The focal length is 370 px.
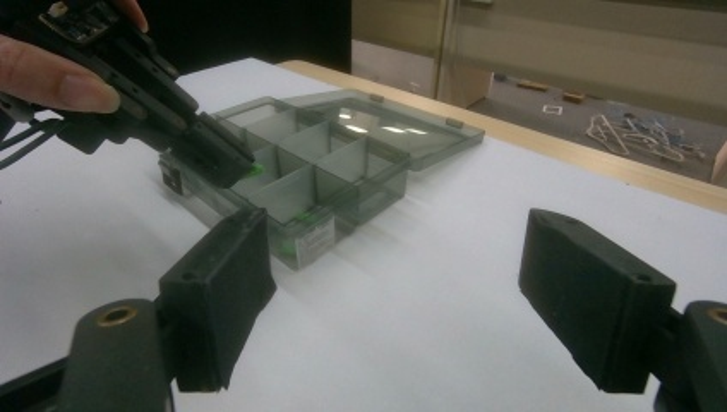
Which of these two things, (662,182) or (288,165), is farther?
(662,182)

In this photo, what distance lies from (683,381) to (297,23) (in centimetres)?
137.9

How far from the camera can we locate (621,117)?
78.77 inches

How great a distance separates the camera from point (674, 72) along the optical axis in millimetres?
1252

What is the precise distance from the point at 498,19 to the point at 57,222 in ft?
5.405

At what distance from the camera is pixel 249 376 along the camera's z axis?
0.197 meters

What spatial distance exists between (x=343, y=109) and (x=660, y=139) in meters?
2.000

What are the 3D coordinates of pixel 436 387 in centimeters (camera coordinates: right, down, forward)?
(3.8, 9.5, 19.5)

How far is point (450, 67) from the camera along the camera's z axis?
69.57 inches

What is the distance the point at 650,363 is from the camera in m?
0.068

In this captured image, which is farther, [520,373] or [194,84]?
[194,84]

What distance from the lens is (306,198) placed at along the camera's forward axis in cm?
29.6

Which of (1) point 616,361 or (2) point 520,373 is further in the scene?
(2) point 520,373

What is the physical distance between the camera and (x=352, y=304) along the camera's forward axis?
235mm

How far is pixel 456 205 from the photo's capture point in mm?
316

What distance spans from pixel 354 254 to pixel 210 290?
0.205m

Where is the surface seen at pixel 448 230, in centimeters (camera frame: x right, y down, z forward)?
(6.6, 1.9, 29.1)
